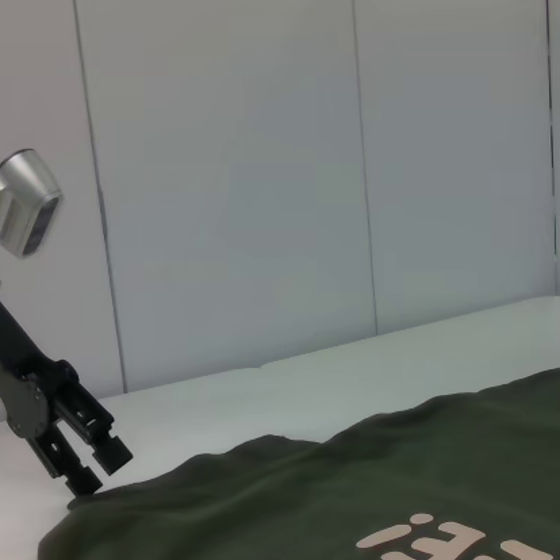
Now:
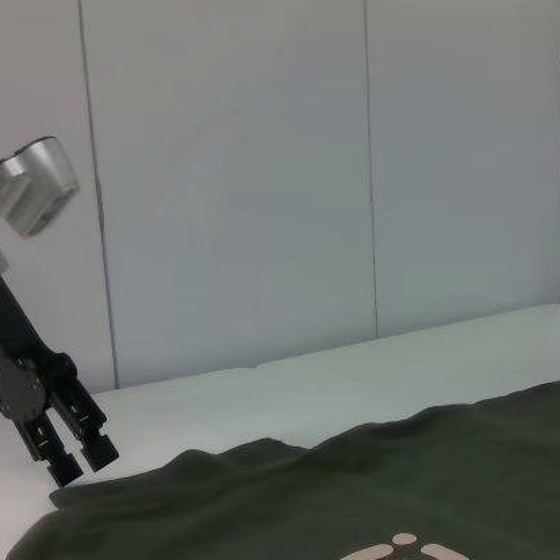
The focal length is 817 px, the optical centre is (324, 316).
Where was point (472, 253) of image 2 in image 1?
[466, 249]
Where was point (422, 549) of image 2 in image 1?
[439, 527]
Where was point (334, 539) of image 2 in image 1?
[353, 521]
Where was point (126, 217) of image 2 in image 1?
[127, 224]
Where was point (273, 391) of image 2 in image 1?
[280, 389]
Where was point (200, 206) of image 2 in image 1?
[199, 211]
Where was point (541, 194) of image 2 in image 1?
[532, 188]
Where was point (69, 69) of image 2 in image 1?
[67, 81]
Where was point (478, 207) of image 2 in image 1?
[470, 203]
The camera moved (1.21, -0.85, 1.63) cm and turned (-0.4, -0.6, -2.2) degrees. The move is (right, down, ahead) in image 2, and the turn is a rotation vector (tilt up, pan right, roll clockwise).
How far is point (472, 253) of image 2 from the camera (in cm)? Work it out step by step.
Same point in image 1: (466, 249)
Lens distortion: small
Corrected for the turn = (466, 249) rotated by (0.4, 0.6, 2.2) degrees = (477, 249)
Parallax in x = 477 - 472 = 5 px, too small to triangulate
Estimated depth ≈ 124.8 cm
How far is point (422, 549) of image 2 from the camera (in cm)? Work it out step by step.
Same point in image 1: (439, 527)
Lens distortion: small
Corrected for the turn = (439, 527) rotated by (0.4, 0.6, 2.2) degrees = (439, 526)
Parallax in y = 526 - 549 = -23 px
Pixels from centre = 526 - 316 = 210 px
Depth = (focal length * move down - pixels from centre * move ahead) / parallax = (817 * (-0.85) - 210 * 1.63) / (-23) = (-694.45 - 342.3) / (-23) = -1036.75 / (-23) = 45.1 cm
